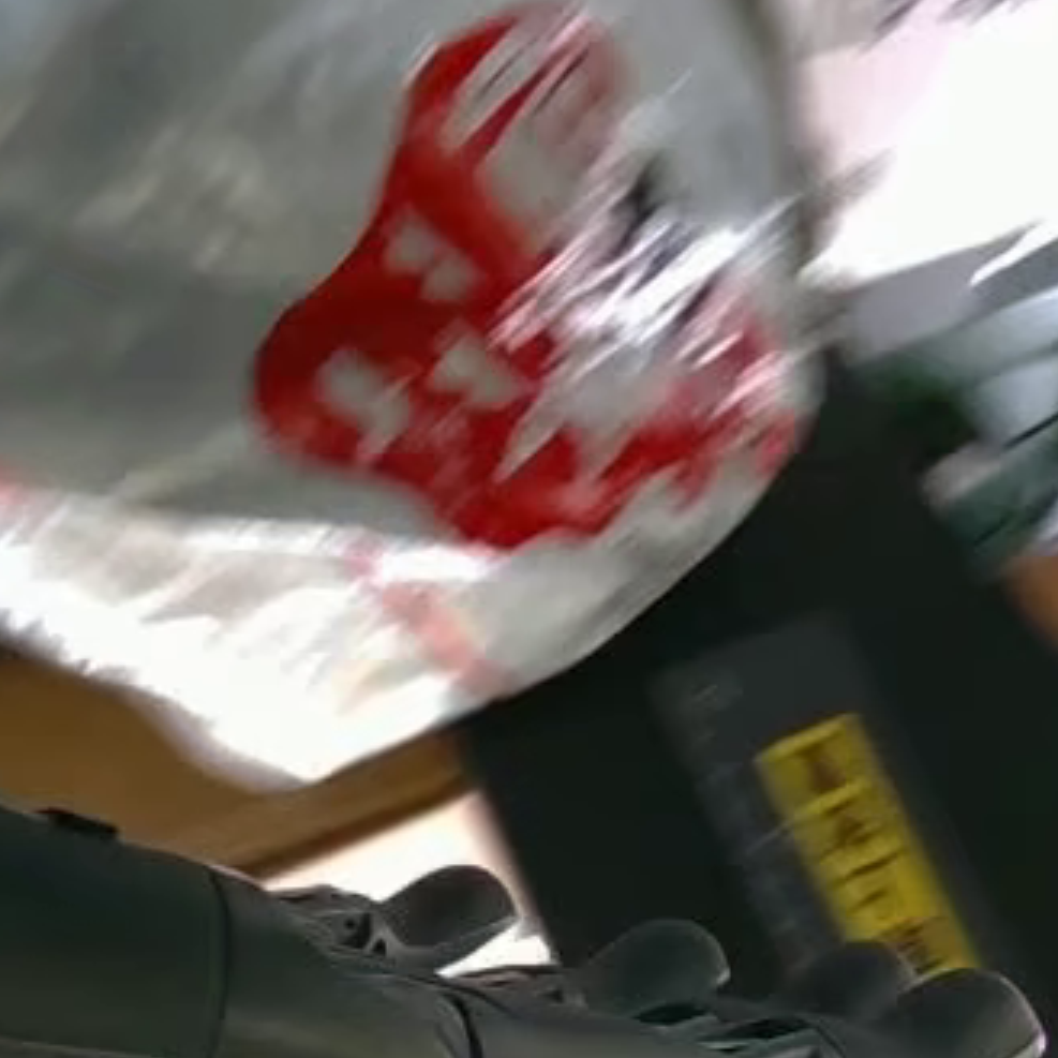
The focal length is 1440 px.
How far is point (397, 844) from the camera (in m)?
0.402
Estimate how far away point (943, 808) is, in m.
0.344
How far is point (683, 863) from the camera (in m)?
0.338
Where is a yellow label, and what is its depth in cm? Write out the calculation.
Pixel: (821, 776)
Edges: (814, 884), (914, 833)
Span in the image = sqrt((914 - 814)^2 + (884 - 833)^2) = 112 px
Physical span: about 2.7 cm
Distance from the camera = focal length * physical span / span in the image = 1440 * 2.7 / 112 = 34.7 cm
